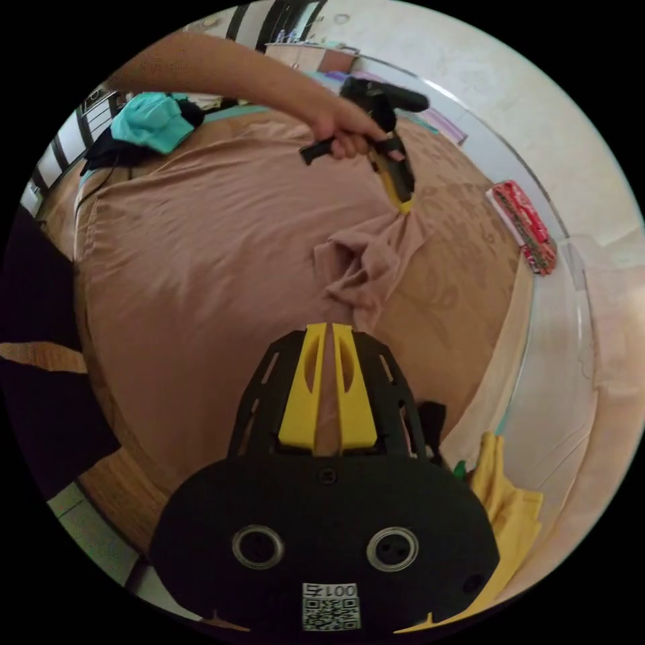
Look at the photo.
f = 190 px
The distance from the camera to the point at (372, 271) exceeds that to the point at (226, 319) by 6.5 cm.
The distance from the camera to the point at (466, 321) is 36.1 cm.
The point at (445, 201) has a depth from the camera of 46.0 cm.
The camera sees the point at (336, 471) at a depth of 4.6 cm.
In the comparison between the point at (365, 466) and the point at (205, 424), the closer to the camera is the point at (365, 466).
